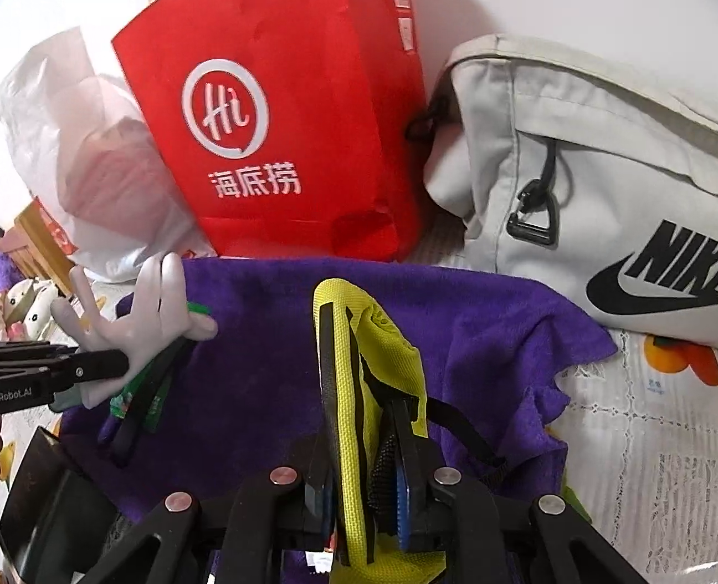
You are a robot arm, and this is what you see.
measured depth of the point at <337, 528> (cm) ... 6.8
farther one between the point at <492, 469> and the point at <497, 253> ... point at <497, 253>
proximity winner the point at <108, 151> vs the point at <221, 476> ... point at <221, 476>
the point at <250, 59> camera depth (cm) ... 17.7
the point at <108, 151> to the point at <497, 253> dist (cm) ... 38.1
